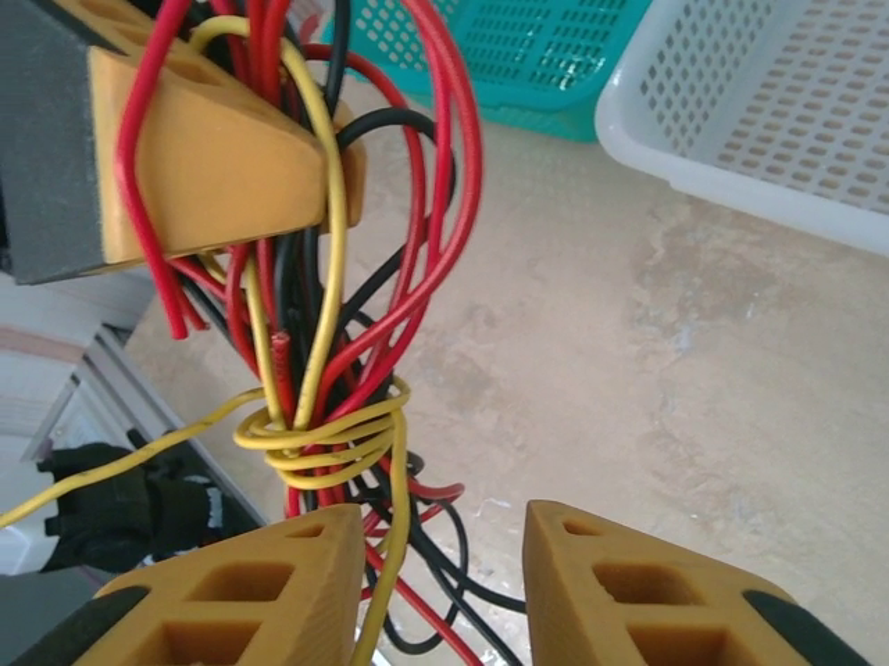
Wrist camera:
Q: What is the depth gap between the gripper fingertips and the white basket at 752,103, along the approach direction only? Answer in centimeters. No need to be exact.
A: 34
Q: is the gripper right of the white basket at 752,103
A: nope
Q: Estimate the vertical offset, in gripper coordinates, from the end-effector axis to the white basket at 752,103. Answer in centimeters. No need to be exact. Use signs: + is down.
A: -4
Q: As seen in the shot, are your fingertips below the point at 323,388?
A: yep
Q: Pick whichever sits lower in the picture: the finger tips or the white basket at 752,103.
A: the finger tips
